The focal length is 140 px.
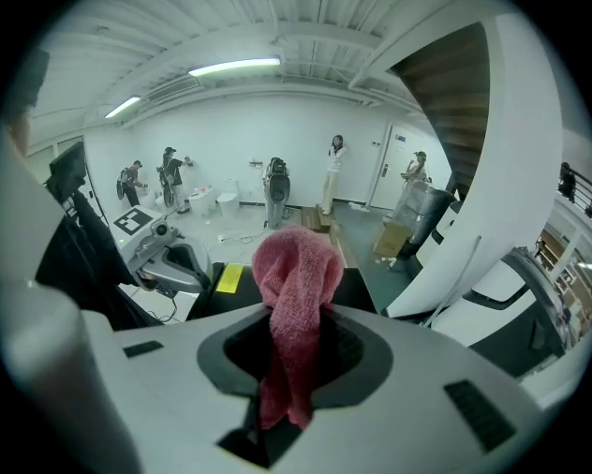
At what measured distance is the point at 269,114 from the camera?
2.284 meters

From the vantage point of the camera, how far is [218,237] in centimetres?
235.9

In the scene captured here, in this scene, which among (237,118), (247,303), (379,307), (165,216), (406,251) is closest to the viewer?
(247,303)

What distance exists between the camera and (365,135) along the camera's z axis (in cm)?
250.8

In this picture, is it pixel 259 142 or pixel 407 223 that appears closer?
pixel 407 223

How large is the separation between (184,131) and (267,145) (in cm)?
213.1

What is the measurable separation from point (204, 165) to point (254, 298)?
378.7cm

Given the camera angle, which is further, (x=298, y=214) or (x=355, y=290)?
(x=298, y=214)

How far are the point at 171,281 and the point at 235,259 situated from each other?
6.973 feet

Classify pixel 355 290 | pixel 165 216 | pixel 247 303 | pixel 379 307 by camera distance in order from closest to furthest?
pixel 247 303 < pixel 355 290 < pixel 379 307 < pixel 165 216

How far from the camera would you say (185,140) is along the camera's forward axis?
243.1 centimetres

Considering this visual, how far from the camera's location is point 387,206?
351.2cm

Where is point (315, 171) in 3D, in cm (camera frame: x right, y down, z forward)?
(43.9, -147.9, 301.7)

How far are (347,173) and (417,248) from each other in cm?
221.0

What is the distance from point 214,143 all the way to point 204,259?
3.634m

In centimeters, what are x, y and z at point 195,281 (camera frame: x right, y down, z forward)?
(-11.2, 5.0, 13.4)

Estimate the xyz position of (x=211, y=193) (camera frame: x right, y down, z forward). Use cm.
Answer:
(-195.8, -100.2, 289.0)

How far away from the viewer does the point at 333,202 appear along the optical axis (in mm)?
3503

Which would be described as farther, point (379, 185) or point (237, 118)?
point (379, 185)

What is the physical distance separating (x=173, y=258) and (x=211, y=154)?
3.632 meters

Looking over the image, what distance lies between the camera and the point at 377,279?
5.042ft

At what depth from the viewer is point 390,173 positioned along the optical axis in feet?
9.777

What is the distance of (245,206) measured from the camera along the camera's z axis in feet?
11.084
